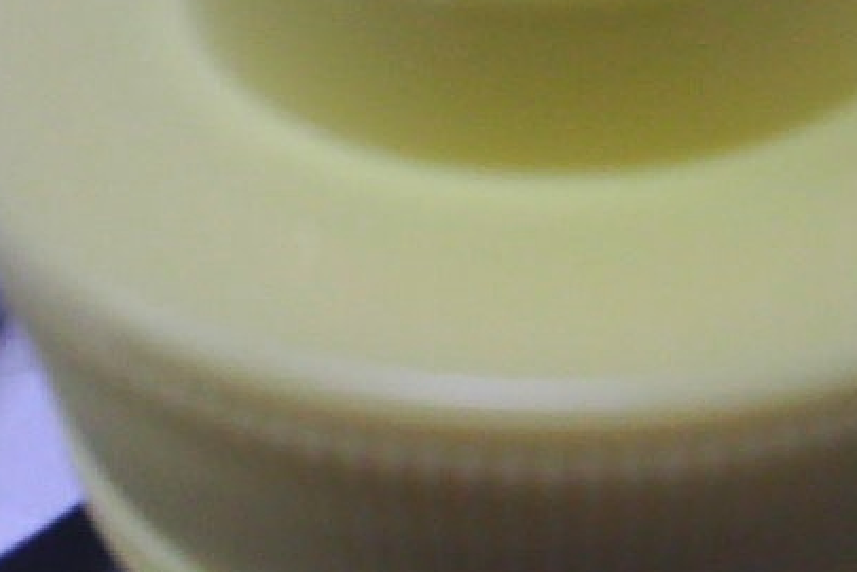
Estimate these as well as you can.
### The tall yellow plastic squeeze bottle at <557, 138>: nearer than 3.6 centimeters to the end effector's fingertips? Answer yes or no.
no

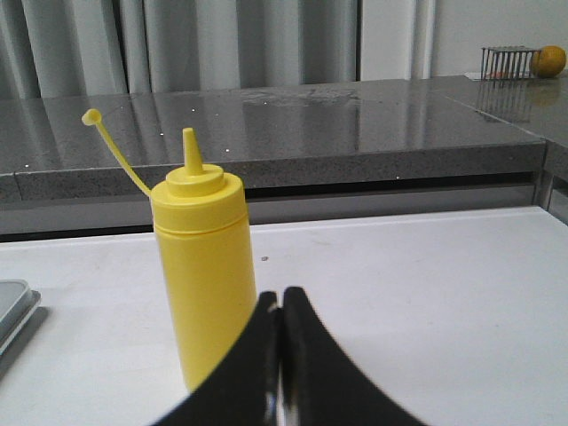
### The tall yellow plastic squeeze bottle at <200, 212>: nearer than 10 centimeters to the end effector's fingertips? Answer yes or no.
no

